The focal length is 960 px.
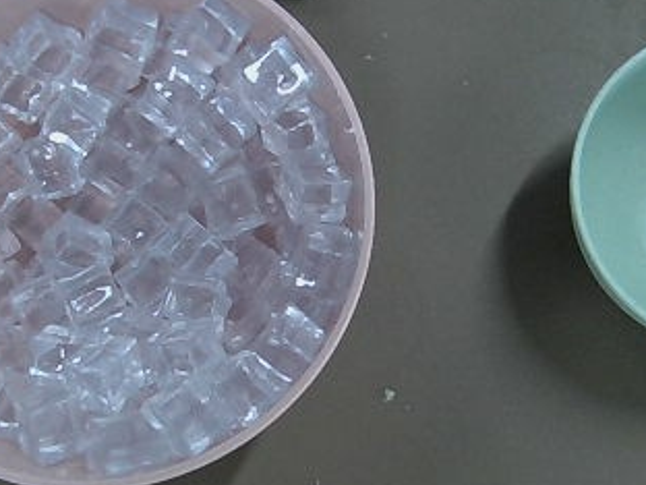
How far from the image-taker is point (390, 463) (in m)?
0.408

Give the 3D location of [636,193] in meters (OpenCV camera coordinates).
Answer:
(0.135, -0.021, 0.418)

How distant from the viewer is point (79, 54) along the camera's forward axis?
1.260 feet

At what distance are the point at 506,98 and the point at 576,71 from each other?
35mm

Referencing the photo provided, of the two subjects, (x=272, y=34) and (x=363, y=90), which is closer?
(x=272, y=34)

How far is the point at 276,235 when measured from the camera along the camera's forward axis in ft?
1.240

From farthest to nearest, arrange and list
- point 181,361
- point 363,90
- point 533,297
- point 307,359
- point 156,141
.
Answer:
point 363,90 → point 533,297 → point 156,141 → point 181,361 → point 307,359

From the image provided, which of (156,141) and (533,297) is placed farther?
(533,297)

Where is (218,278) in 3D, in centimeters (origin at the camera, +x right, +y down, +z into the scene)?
(-4.2, 1.5, 38.3)

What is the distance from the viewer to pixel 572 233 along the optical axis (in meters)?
0.430

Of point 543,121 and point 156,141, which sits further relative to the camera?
point 543,121

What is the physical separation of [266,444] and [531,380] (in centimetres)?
11.9

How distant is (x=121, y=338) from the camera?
14.34 inches

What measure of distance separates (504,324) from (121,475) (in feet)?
0.603

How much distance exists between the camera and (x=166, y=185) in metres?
0.394

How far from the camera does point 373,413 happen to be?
1.356 ft

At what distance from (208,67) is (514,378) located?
0.604 feet

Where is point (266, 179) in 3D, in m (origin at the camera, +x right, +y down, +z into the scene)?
(-0.023, -0.025, 0.380)

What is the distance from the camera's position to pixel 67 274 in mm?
390

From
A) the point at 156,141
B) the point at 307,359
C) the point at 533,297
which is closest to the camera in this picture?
the point at 307,359

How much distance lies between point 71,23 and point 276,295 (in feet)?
0.442

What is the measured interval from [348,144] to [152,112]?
0.090m

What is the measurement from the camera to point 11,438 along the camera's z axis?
1.117 ft
